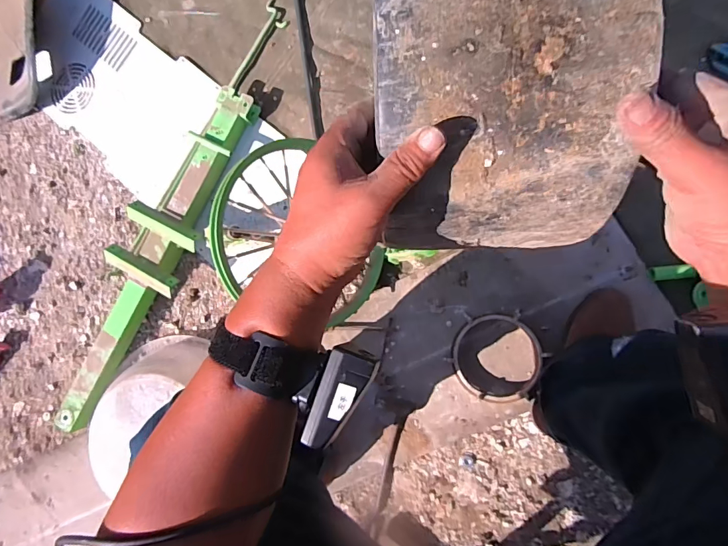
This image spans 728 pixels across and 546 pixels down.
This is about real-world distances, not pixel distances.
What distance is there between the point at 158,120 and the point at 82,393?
57.6cm

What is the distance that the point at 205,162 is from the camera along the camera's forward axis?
805 millimetres

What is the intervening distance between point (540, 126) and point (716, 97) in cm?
9.6

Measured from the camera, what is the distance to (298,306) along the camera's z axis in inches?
10.67

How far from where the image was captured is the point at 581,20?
0.844 ft

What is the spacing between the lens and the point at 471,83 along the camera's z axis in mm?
266

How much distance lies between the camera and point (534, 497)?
2.475 feet

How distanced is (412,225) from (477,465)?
0.59 metres

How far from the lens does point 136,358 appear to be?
835 millimetres

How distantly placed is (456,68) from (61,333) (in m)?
0.96

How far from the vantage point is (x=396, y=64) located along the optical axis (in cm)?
26.8

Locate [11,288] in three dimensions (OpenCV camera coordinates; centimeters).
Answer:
(-77.8, 3.6, 86.9)

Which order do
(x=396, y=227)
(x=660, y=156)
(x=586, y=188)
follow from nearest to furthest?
(x=660, y=156)
(x=586, y=188)
(x=396, y=227)

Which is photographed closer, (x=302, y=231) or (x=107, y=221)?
(x=302, y=231)

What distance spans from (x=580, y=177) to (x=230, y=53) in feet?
2.65

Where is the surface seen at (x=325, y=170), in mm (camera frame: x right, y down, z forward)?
(-26, -66, 273)

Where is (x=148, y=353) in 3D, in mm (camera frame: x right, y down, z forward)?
(-448, 168, 842)

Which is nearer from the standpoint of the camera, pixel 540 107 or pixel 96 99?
pixel 540 107

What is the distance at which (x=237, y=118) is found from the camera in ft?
2.66

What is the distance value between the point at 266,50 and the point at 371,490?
879mm

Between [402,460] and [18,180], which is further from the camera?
[18,180]

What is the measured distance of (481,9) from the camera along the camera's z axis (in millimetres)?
263

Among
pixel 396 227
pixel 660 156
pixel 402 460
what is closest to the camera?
pixel 660 156
